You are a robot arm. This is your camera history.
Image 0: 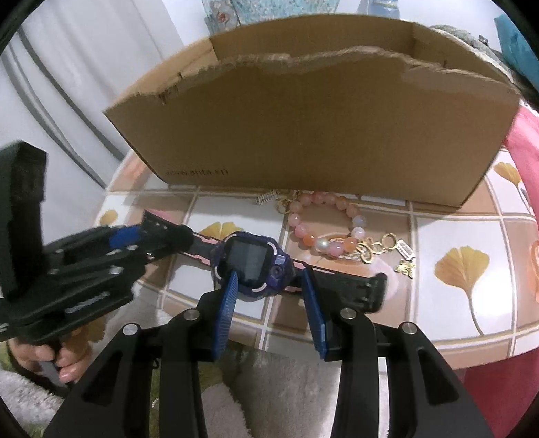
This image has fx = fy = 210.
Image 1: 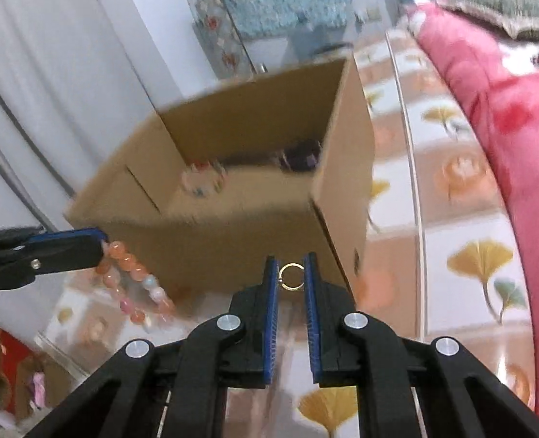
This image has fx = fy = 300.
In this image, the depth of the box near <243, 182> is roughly 37.4 centimetres.
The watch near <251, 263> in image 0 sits 13.7 centimetres from the camera.
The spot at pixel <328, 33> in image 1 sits 170.5 centimetres from the camera.
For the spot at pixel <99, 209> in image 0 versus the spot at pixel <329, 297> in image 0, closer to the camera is the spot at pixel <329, 297> in image 0.
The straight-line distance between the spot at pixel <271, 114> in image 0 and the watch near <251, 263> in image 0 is 9.3 centimetres.
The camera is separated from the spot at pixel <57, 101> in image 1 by 115.0 centimetres.
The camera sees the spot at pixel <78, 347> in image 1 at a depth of 28.8 centimetres.
